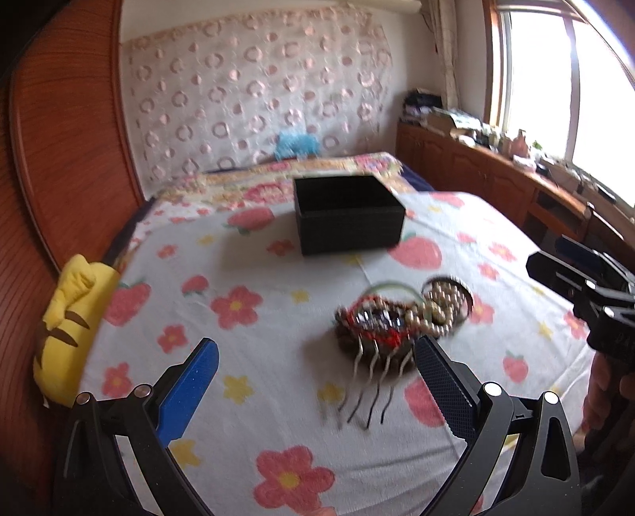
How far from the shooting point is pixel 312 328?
0.217m

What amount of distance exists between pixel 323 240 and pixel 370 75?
7.054 feet

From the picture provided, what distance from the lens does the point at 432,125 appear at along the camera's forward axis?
1538 mm

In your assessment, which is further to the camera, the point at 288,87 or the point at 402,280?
the point at 288,87

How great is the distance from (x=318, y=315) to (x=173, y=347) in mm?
146

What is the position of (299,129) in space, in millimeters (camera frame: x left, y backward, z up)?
(158, -1874, 1218)

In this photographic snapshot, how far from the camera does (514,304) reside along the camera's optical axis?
222 mm

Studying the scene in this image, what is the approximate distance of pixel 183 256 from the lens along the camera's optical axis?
11.91 inches

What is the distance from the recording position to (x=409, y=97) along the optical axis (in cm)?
171.9

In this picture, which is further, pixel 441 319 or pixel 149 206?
pixel 149 206

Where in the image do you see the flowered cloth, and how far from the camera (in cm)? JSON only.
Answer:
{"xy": [258, 397], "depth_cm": 16.6}

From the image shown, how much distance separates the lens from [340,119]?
1.844 m

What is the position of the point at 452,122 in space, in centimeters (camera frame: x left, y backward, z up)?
(-95.7, -129.6, 104.6)

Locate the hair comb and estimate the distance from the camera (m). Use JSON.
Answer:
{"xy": [375, 337], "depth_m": 0.181}

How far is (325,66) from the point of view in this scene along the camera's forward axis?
4.926 feet

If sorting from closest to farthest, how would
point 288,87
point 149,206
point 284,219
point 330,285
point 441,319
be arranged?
point 441,319
point 330,285
point 284,219
point 149,206
point 288,87

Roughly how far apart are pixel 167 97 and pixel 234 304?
7.053 ft

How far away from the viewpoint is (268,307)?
0.775ft

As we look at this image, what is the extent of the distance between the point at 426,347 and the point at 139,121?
7.876 feet
